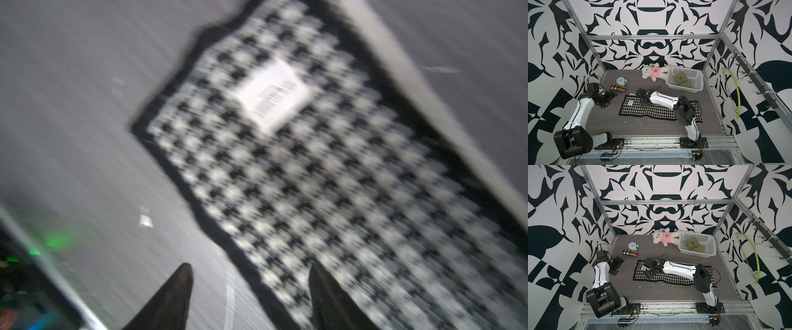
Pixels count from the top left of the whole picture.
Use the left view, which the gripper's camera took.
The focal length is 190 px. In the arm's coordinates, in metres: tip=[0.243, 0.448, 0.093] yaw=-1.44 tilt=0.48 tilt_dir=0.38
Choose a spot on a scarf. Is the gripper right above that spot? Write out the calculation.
Scarf: pixel (314, 171)
Spot straight below the gripper: (269, 224)
Error right in the image ≈ 0.039 m
Error up in the image ≈ 0.046 m
Image right, in the arm's axes = (cos(yaw), sin(yaw)) = (cos(-1.44), sin(-1.44)) = (0.130, -0.991)
Image up, in the arm's axes = (-sin(yaw), cos(yaw)) = (0.991, 0.130)
Move = error right * image right + error up * image up = 0.039 * (0.130, -0.991) + 0.046 * (0.991, 0.130) = (0.051, -0.033) m
Goal = tip + move = (0.243, 0.448) + (0.051, -0.033) = (0.294, 0.415) m
Distance to move = sqrt(0.051^2 + (-0.033)^2) = 0.061 m
Lined up (within 0.02 m)? 0.061 >= 0.02, so no
